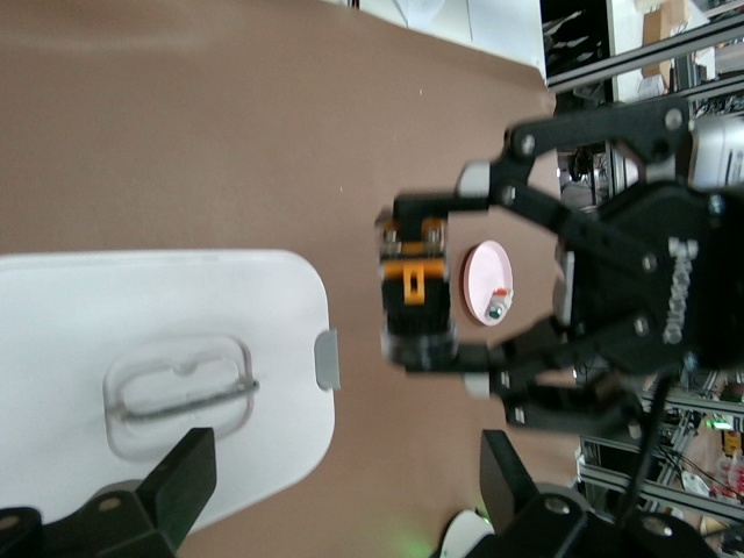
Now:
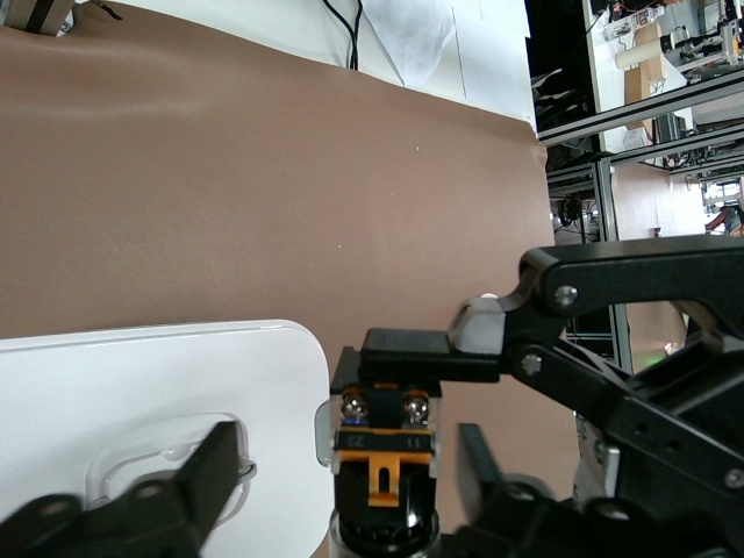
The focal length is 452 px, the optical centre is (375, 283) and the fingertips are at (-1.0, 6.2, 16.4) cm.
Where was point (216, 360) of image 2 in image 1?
[220, 286]
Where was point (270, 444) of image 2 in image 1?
[273, 367]
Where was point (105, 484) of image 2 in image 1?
[120, 393]
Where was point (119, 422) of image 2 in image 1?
[130, 338]
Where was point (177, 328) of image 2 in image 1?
[181, 253]
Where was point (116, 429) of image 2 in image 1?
[128, 344]
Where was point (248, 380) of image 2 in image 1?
[251, 306]
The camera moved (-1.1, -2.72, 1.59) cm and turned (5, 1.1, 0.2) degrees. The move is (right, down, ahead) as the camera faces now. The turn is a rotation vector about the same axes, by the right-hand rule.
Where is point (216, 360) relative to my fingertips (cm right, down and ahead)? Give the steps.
In image 1: (220, 286)
Lens distortion: small
With the camera's turn undone = (220, 286) rotated by (-5, -1.1, -0.2) degrees = (210, 326)
Parallax in y = 326 - 360 = -34 px
Pixels from centre = 326 - 283 = 43 px
Depth = (focal length * move down - pixels from centre * move ahead) / parallax = (452 * (-2.72) - 43 * 1.59) / (-34) = (-1229.44 - 68.37) / (-34) = -1297.81 / (-34) = 38.2 cm
Right of the camera = (x - centre x) * depth / focal length = (216 - 375) * 38.2 / 452 = -13.4 cm
Down from the camera = (y - centre y) * depth / focal length = (360 - 283) * 38.2 / 452 = 6.5 cm
Offset = (right, down, depth) - fingertips = (-13.4, 6.5, 38.2) - (-1.0, 6.2, 16.4) = (-12.4, 0.3, 21.8) cm
Would the fingertips close on that exact spot? no
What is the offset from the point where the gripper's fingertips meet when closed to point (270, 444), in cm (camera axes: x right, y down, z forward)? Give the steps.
In image 1: (273, 367)
Lens distortion: small
With the camera's turn undone = (273, 367) rotated by (-5, -1.1, -0.2) degrees = (262, 409)
Parallax in y = 409 - 444 = -35 px
Pixels from centre = 409 - 283 = 126 px
Depth = (focal length * move down - pixels from centre * move ahead) / parallax = (452 * (-2.72) - 126 * 1.59) / (-35) = (-1229.44 - 200.34) / (-35) = -1429.78 / (-35) = 40.9 cm
Right of the camera = (x - centre x) * depth / focal length = (270 - 375) * 40.9 / 452 = -9.5 cm
Down from the camera = (y - centre y) * depth / focal length = (444 - 283) * 40.9 / 452 = 14.6 cm
Offset = (right, down, depth) - fingertips = (-9.5, 14.6, 40.9) - (-1.0, 6.2, 16.4) = (-8.5, 8.4, 24.5) cm
Would the fingertips close on that exact spot? no
